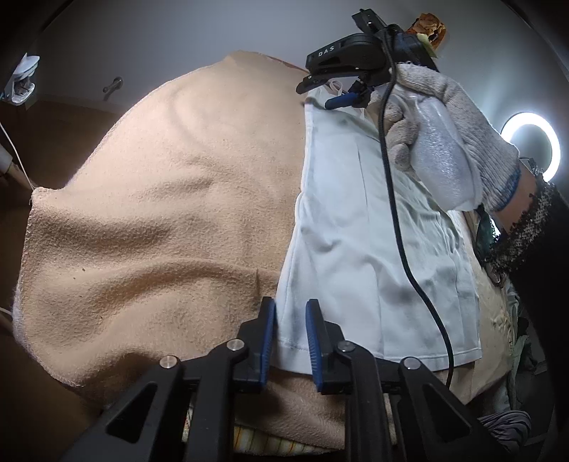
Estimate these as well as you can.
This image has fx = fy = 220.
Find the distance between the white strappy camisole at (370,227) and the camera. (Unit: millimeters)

Roughly 190 millimeters

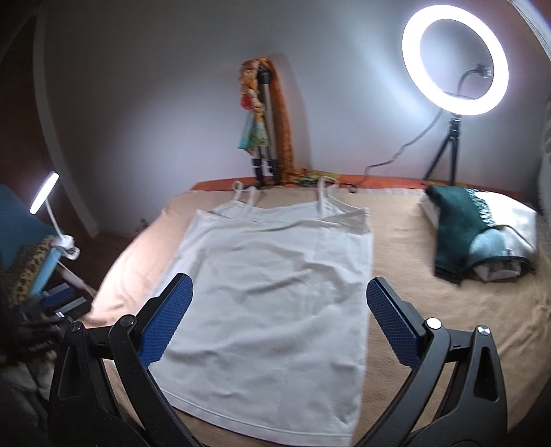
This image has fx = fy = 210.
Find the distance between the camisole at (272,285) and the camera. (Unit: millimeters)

Roughly 311 millimeters

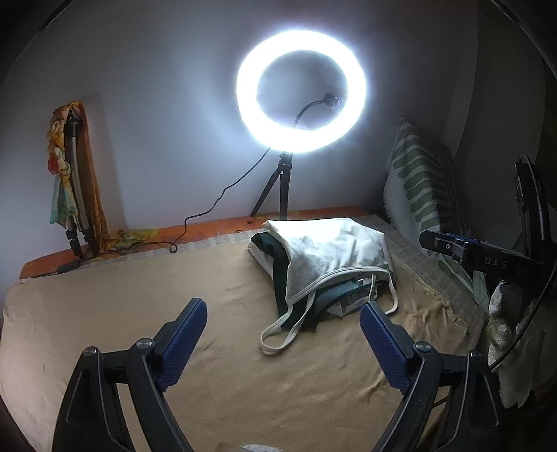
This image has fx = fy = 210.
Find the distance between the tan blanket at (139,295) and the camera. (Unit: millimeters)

Roughly 301 millimeters

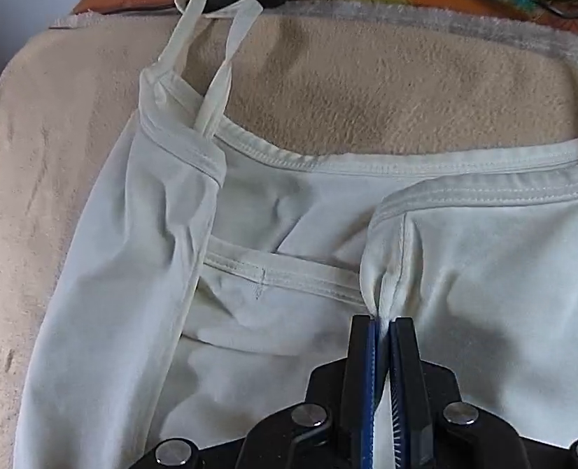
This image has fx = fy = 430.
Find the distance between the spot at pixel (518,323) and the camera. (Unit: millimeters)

Roughly 112 millimeters

